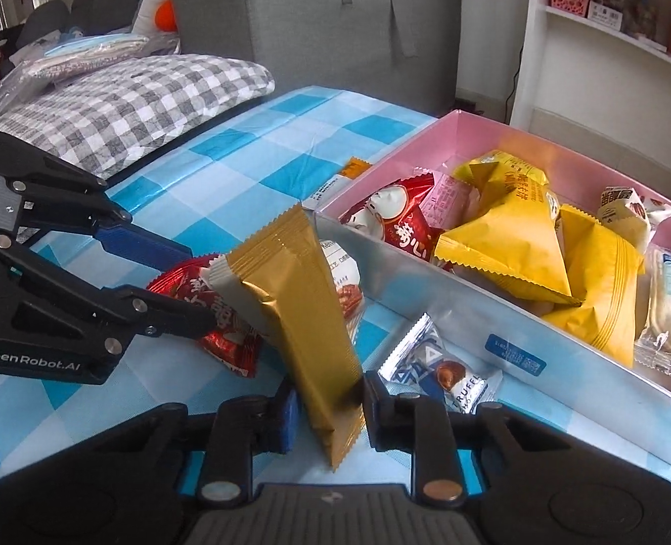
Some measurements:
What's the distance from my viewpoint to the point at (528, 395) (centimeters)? 16.5cm.
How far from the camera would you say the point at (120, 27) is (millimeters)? 1383mm.
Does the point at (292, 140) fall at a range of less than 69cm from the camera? Yes.
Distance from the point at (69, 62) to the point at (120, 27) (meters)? 1.503m.
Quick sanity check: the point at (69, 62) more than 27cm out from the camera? Yes.
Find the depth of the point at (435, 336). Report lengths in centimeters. 18.4cm.
